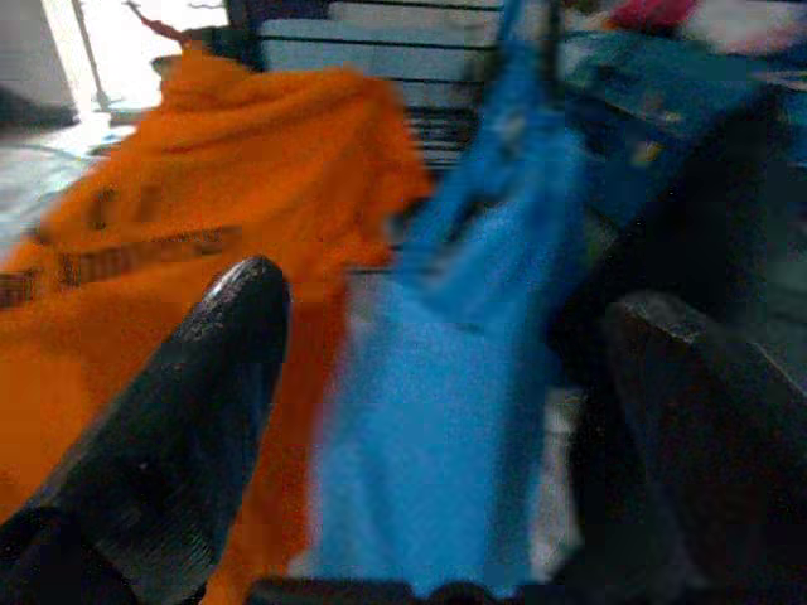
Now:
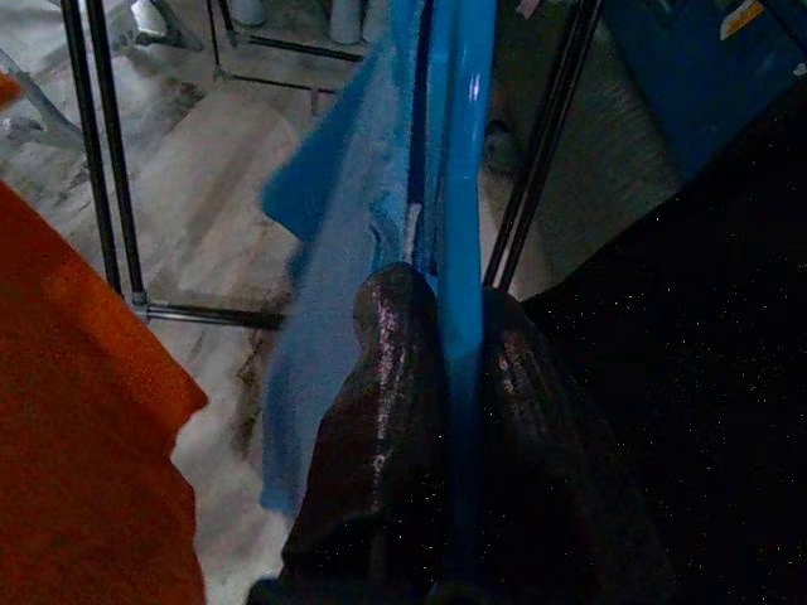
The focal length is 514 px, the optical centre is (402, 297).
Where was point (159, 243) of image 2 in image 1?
hidden
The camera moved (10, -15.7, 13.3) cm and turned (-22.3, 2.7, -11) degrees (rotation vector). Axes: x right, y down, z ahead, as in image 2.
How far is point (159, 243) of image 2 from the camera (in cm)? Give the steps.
Match in image 1: hidden, so can't triangulate
Depth by eye ≈ 90.9 cm
